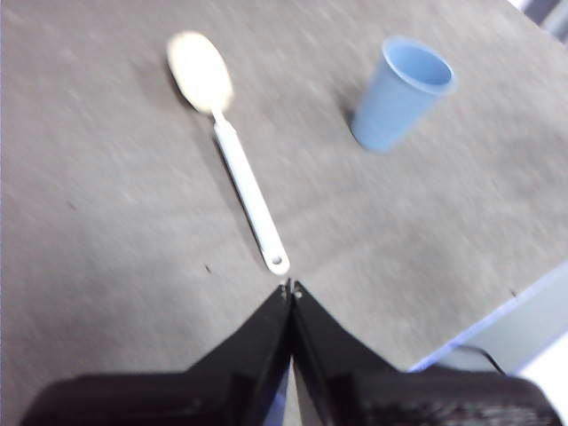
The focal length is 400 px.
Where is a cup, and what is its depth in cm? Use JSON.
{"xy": [401, 93], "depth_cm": 43.2}
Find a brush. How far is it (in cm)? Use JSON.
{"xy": [232, 151], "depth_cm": 39.2}
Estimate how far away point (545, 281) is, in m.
0.450
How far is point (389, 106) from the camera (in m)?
0.445
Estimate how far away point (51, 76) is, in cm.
40.0
